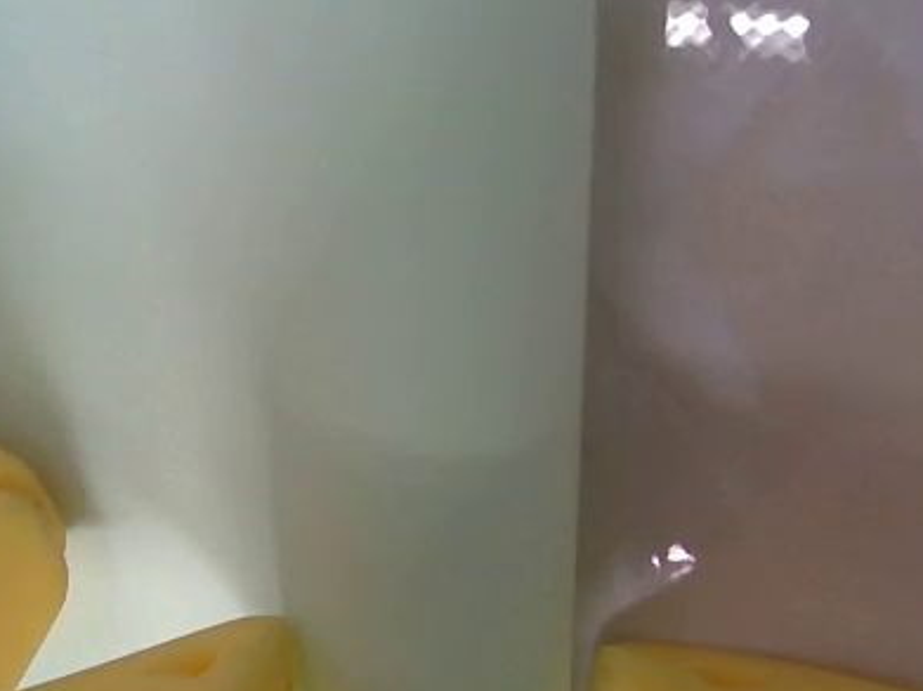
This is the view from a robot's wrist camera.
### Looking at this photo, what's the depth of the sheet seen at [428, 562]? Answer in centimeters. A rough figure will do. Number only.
8

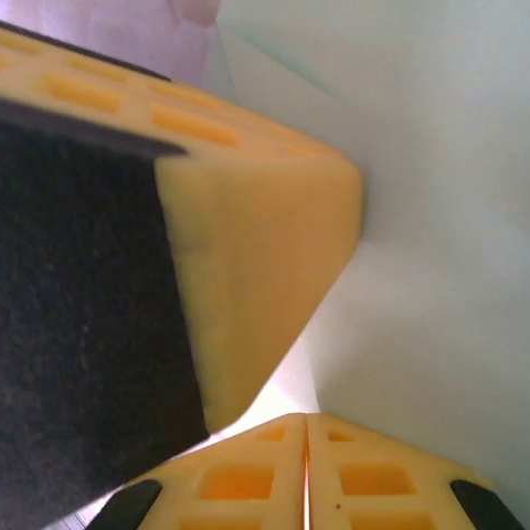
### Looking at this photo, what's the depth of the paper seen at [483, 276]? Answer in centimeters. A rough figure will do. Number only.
6

